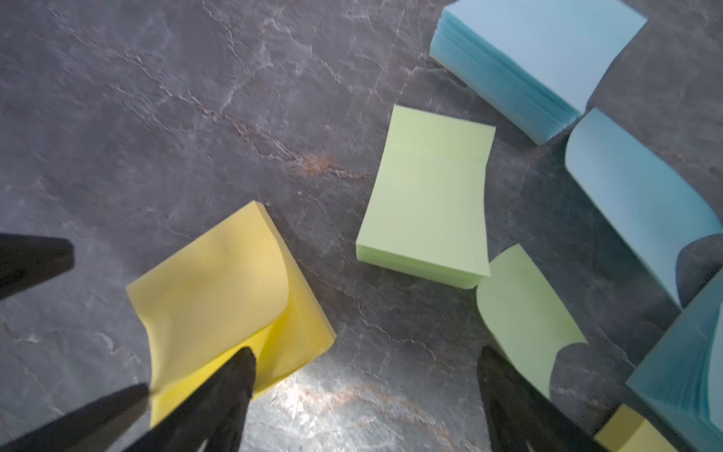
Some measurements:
The spot at (157,403) further away than the spot at (441,370)?
no
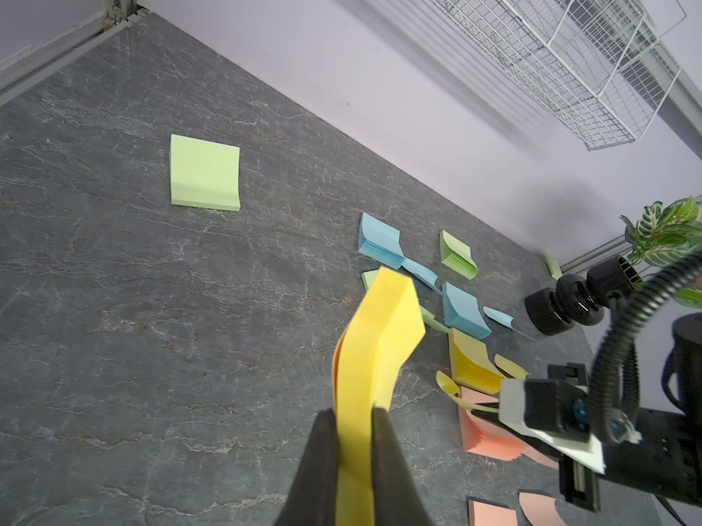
The spot at (518,200) further away than the spot at (459,510)?
yes
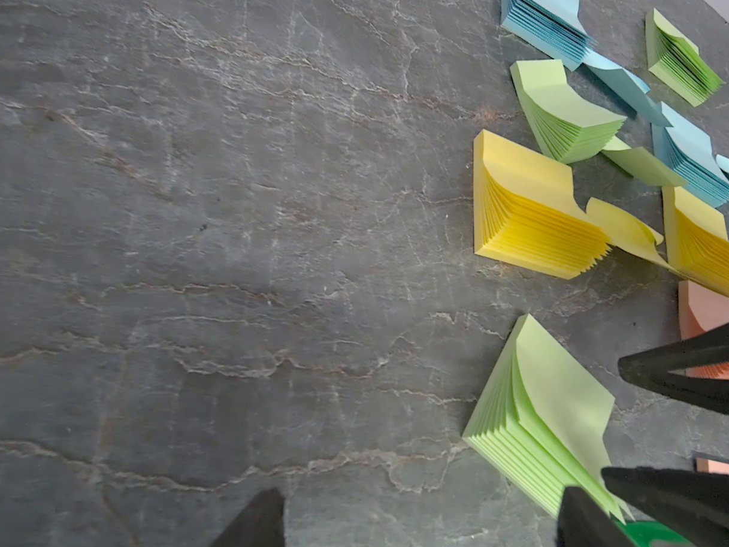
The spot at (310,398) further away than the spot at (383,72)?
no
